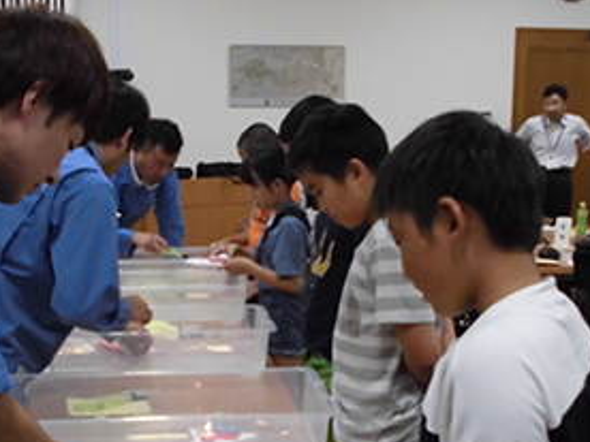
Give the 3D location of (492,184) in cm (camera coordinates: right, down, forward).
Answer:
(19, -3, 89)

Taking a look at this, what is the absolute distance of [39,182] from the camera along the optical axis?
39.4 inches

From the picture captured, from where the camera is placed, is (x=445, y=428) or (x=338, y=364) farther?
(x=338, y=364)

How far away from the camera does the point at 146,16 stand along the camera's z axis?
6717mm

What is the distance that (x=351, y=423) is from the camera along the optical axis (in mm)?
1668

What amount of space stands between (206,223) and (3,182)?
483 cm

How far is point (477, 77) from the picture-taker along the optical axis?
7272mm

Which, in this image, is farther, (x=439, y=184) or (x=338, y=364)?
(x=338, y=364)

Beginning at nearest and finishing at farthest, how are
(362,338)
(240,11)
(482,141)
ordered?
(482,141), (362,338), (240,11)

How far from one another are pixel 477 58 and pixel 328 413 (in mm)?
6151

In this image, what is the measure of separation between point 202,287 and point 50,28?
1.73m

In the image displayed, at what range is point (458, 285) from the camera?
3.00 feet

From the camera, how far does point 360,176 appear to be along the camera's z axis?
1.72m

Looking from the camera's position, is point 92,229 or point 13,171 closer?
point 13,171

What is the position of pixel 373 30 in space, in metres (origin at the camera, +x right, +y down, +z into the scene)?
(0.59, -1.45, 7.03)

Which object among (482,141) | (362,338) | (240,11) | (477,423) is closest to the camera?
(477,423)

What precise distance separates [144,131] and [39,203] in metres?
0.70

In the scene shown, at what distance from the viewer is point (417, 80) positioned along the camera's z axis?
23.5 feet

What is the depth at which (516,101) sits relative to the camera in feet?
24.0

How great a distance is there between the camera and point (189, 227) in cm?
573

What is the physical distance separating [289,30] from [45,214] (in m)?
5.44

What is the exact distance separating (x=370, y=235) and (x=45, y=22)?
762 millimetres

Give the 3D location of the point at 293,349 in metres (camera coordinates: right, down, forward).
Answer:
(0.00, 0.40, 2.67)
